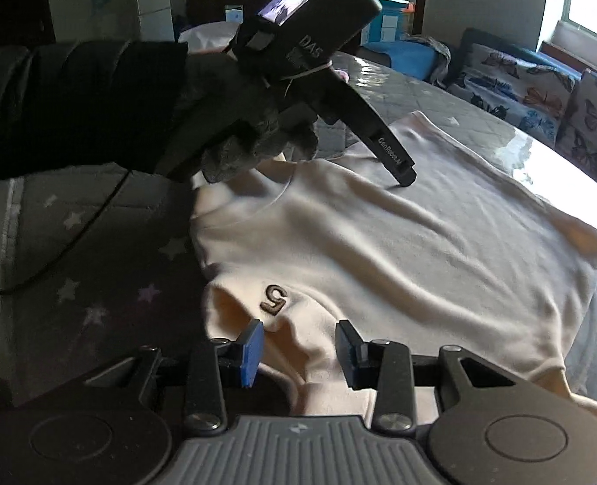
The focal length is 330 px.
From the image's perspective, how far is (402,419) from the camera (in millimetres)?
56

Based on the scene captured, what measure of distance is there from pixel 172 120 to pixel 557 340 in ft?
0.988

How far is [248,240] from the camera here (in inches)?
9.02

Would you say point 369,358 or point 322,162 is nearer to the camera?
point 369,358

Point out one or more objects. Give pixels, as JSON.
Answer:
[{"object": "black cable", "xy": [62, 254]}]

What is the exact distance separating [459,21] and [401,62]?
0.754 metres

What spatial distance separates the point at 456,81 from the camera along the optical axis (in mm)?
1367

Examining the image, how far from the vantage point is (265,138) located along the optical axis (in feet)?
0.654

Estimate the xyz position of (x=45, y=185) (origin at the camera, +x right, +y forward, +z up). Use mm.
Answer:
(-312, 306, 73)

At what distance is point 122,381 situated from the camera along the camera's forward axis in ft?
0.237

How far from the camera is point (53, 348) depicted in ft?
0.558

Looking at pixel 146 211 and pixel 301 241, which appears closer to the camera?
pixel 301 241

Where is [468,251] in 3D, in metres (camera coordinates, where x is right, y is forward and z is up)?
(0.138, 0.237, -0.006)

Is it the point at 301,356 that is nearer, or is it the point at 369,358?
the point at 369,358

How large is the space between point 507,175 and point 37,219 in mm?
517

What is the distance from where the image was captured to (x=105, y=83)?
162 mm

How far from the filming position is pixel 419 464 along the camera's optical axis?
0.141 ft

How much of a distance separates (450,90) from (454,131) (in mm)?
1243
